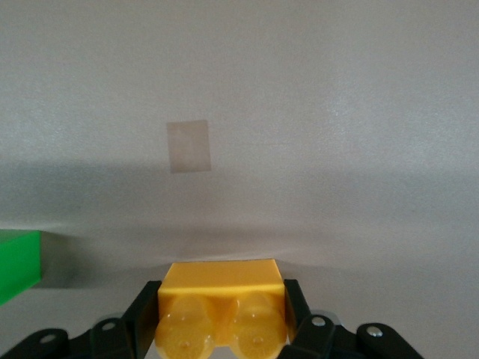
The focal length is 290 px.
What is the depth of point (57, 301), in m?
0.171
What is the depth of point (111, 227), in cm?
16.9
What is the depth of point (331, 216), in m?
0.175
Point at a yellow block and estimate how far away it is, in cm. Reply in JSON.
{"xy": [215, 303], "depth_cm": 14.0}
